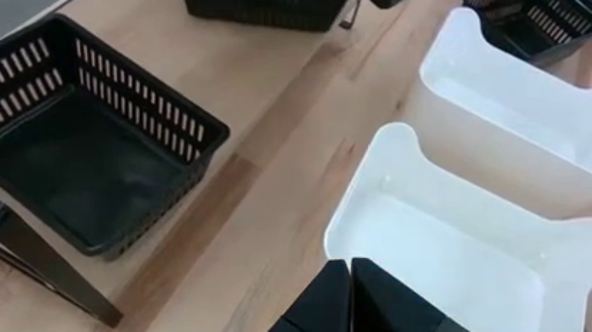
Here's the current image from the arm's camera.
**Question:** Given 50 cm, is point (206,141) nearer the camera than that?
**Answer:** Yes

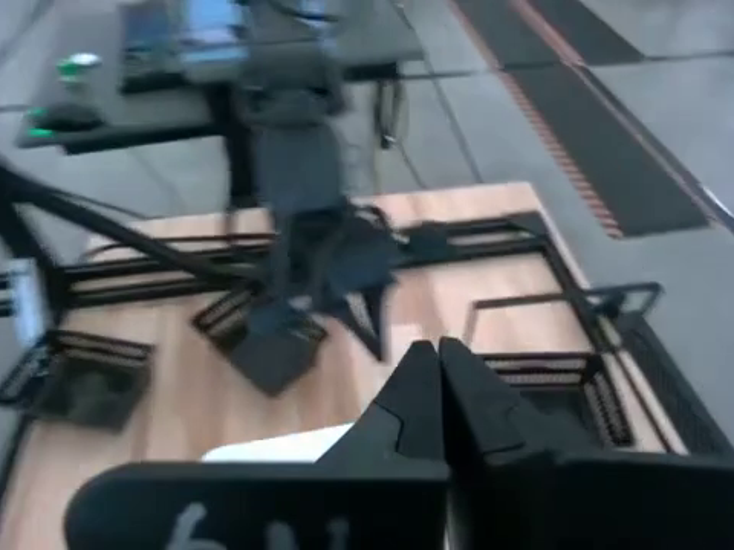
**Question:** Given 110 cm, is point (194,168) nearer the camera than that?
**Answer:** No

